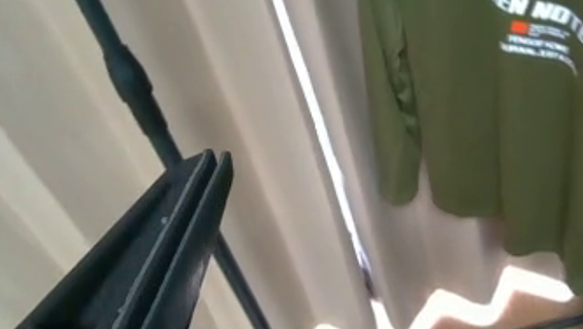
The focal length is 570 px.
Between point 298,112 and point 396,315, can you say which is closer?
point 298,112

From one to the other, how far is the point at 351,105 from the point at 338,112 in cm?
2.1

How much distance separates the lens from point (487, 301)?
1.155 m

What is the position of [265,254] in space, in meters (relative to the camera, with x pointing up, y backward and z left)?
(-0.168, -1.078, 0.045)

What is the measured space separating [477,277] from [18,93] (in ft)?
2.751

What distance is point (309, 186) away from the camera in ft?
3.080

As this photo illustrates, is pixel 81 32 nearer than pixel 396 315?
Yes

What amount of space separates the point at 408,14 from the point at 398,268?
0.647 meters

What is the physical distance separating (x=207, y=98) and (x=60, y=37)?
214mm

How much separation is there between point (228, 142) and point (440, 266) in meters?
0.497

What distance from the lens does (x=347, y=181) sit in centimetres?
91.7

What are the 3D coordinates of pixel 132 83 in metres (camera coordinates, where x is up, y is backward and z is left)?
(0.078, -0.594, 0.150)

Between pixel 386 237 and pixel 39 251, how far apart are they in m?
0.558

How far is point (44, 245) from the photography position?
37.35 inches

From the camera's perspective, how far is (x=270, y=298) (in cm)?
112.4

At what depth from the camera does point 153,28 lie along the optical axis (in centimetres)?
75.6

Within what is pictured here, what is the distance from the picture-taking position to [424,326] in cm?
121.2

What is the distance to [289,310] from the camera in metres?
1.190

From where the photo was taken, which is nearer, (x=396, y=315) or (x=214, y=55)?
(x=214, y=55)

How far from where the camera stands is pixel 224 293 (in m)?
1.062

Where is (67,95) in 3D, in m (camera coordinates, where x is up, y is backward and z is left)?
(0.085, -0.774, 0.272)
